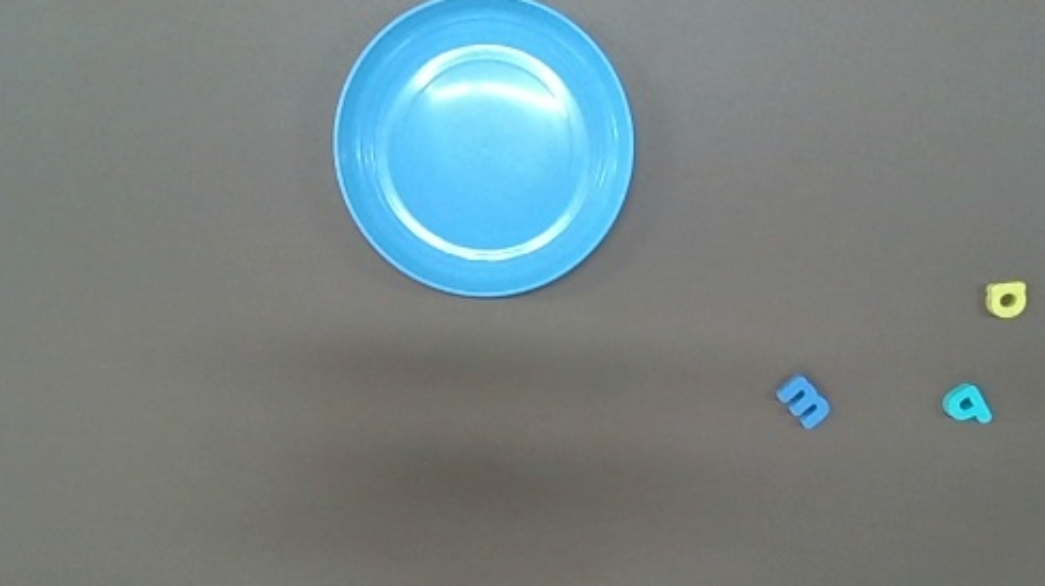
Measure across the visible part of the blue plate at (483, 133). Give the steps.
True size ≈ 19.6 cm
Edges: (335, 143), (632, 143)
Size in pixels = 632 − 335 = 297 px
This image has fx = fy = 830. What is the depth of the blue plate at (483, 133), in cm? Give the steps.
Distance from the camera = focal length × true size ÷ size in pixels = 830 × 19.6 ÷ 297 = 54.8 cm
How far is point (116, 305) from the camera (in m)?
0.586
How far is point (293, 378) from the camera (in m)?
0.594
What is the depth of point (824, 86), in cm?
55.5
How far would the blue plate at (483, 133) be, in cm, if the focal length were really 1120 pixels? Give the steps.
Distance from the camera = focal length × true size ÷ size in pixels = 1120 × 19.6 ÷ 297 = 73.9 cm
